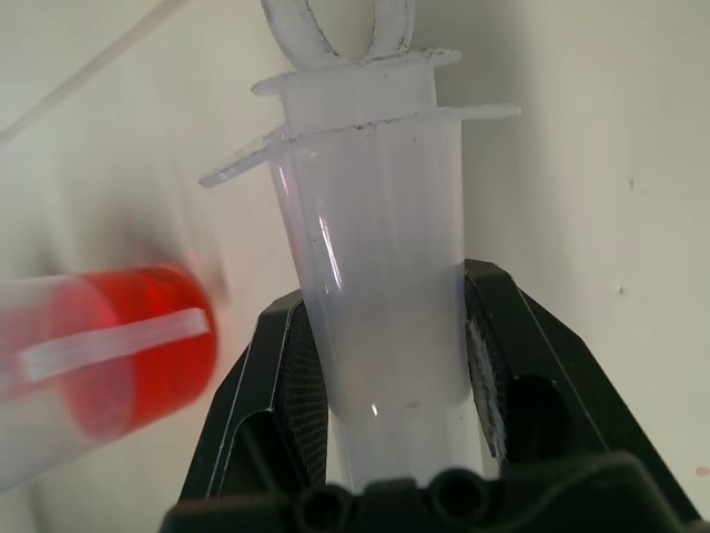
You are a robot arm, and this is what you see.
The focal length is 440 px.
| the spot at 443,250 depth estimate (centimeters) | 7.8 |
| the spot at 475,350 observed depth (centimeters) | 8.1 |
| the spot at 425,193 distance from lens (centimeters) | 7.4 |
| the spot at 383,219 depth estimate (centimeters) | 7.5 |
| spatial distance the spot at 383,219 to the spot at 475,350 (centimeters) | 3.0 |
